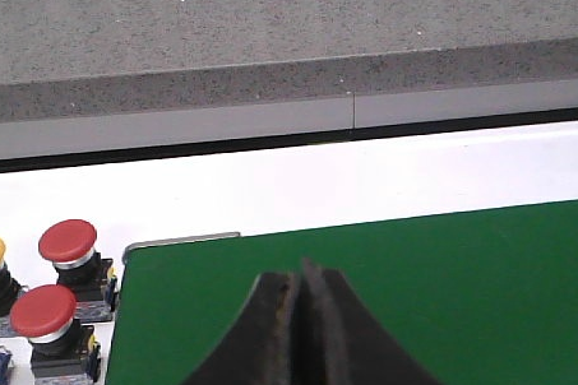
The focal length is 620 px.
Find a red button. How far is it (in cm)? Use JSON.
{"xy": [69, 240], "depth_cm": 42.4}
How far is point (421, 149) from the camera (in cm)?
59.9
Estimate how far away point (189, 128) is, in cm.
60.2
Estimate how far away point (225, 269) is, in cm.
40.3
